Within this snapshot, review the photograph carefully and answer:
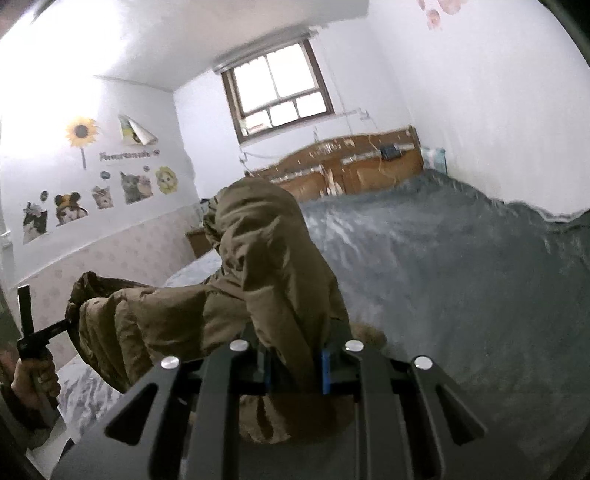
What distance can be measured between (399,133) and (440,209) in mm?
1281

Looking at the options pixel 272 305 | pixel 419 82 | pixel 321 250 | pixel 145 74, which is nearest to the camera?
pixel 272 305

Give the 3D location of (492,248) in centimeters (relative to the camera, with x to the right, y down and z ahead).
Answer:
(59.7, 2.3, 50.3)

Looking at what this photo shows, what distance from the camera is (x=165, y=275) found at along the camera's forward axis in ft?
5.999

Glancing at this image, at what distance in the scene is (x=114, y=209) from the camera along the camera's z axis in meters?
1.410

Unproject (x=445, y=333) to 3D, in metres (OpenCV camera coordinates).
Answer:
(0.280, 0.174, 0.335)

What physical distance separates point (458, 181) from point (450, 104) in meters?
0.528

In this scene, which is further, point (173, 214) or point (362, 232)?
point (173, 214)

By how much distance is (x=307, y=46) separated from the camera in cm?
174.3

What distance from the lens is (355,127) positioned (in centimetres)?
200.9

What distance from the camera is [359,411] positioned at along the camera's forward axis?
5.0 cm

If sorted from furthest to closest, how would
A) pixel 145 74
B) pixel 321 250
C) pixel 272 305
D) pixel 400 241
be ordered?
pixel 145 74 > pixel 321 250 > pixel 400 241 > pixel 272 305

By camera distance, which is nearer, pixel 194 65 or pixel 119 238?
pixel 119 238

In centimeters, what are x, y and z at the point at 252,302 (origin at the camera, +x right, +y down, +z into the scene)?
(-1.7, 2.5, 9.0)

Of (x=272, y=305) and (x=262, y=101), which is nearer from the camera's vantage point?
(x=272, y=305)

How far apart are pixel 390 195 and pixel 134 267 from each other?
2.072 metres

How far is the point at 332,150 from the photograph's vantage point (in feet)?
6.876

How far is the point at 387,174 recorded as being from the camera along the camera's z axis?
73.90 inches

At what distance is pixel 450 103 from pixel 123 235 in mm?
2547

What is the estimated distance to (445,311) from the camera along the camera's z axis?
1.270ft

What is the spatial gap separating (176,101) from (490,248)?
3.175 m

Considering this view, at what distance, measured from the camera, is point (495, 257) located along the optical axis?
463mm

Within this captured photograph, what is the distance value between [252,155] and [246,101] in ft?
2.141
